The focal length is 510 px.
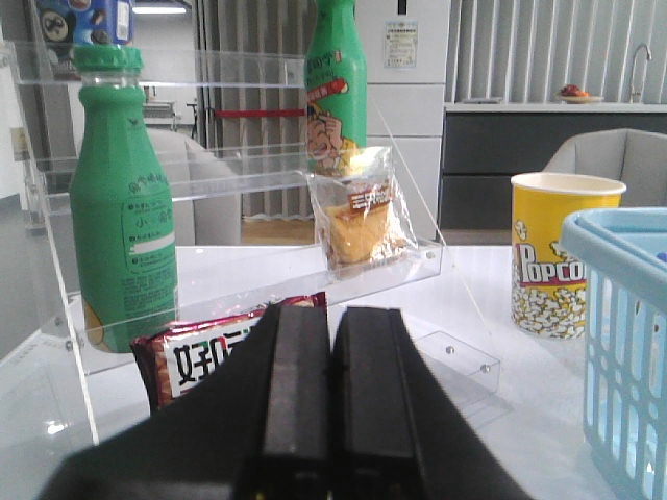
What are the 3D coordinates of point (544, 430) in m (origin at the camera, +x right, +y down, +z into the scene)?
(0.178, 0.173, 0.437)

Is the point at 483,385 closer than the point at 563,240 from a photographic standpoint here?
No

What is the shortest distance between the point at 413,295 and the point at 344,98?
1.085 feet

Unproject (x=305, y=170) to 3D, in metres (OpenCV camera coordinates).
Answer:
(-0.028, -0.055, 0.492)

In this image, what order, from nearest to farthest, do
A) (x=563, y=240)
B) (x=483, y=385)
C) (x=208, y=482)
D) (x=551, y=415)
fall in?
(x=208, y=482) < (x=563, y=240) < (x=551, y=415) < (x=483, y=385)

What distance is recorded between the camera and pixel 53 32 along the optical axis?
0.433 meters

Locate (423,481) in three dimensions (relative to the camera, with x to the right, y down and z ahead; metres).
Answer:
(0.011, 0.032, 0.066)

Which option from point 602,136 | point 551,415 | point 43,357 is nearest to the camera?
point 551,415

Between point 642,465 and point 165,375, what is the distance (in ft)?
1.020

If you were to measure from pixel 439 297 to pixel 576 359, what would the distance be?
0.205 metres

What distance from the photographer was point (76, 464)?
61 mm

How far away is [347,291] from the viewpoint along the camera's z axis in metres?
0.458

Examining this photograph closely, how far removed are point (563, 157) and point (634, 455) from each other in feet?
4.835

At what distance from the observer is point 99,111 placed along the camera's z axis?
12.93 inches

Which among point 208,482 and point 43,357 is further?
point 43,357

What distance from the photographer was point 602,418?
1.240 feet

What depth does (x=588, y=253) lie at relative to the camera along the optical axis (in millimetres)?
336

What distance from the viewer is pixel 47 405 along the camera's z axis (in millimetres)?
465

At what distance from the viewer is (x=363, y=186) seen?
19.42 inches

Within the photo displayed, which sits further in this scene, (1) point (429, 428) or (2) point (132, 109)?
(2) point (132, 109)

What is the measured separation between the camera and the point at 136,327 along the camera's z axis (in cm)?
34.7

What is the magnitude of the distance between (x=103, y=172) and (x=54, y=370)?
29.6 cm
